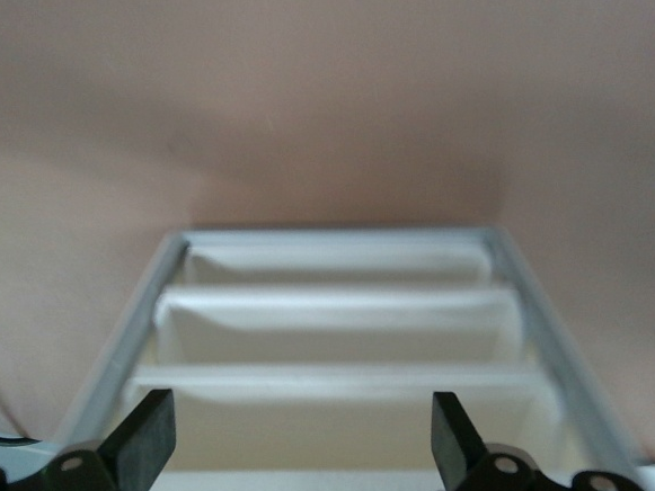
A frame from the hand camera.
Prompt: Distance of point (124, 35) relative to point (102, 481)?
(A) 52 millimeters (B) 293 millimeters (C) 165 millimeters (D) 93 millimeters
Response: B

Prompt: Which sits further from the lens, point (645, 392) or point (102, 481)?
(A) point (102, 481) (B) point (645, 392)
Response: B

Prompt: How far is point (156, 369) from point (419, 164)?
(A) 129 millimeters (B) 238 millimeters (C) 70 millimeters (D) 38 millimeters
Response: B

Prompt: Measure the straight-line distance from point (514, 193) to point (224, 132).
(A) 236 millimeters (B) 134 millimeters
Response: A

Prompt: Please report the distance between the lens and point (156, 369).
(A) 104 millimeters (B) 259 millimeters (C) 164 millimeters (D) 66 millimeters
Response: B

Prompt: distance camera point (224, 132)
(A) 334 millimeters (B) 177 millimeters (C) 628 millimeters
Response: A

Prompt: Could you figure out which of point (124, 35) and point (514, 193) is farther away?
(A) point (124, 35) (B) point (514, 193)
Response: B

